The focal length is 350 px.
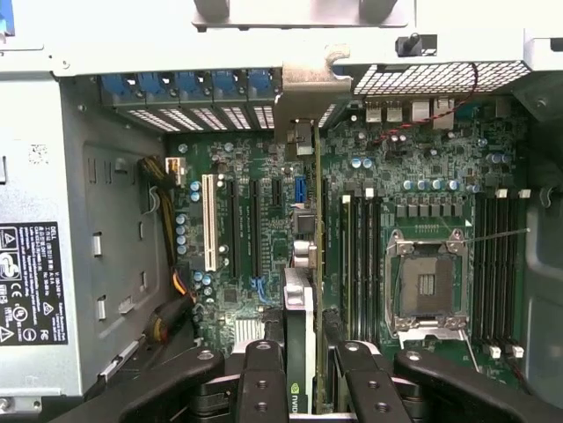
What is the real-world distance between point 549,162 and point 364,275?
182 millimetres

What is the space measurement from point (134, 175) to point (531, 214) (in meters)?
0.34

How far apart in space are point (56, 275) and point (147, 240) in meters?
0.10

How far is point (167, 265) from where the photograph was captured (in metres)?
0.32

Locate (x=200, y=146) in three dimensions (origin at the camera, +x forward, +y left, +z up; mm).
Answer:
(314, 73, 63)

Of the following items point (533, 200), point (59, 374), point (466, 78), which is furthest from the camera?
point (533, 200)

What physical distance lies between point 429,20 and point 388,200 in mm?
176

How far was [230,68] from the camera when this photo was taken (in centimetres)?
16.4

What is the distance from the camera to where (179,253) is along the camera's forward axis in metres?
0.31

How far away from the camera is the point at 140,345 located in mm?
246

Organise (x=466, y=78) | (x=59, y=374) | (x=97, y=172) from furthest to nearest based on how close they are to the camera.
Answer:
1. (x=466, y=78)
2. (x=97, y=172)
3. (x=59, y=374)

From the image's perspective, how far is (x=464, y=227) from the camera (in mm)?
316

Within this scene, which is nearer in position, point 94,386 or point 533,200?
point 94,386

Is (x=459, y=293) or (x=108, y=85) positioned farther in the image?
(x=459, y=293)

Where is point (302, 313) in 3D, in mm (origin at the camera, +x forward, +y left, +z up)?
(132, -8, -37)

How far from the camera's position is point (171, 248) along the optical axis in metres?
0.32

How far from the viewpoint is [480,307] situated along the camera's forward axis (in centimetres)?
32.0

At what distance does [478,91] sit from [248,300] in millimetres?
262

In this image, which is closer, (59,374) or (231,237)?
(59,374)

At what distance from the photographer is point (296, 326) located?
0.13 metres

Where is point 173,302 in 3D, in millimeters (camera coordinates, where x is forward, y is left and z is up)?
(265, 82, -66)

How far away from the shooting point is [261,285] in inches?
12.49

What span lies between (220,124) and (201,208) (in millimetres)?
79
